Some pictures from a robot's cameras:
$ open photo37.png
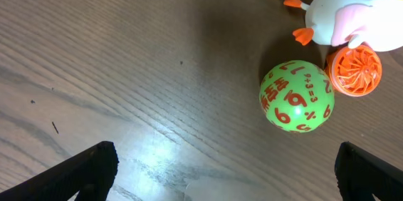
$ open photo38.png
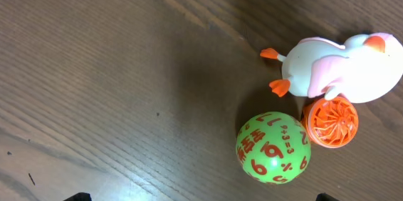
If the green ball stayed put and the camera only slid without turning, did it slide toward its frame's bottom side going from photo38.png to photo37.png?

yes

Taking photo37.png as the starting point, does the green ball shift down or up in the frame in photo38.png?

down

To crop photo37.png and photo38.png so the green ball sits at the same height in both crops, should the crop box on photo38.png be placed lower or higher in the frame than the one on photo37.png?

lower

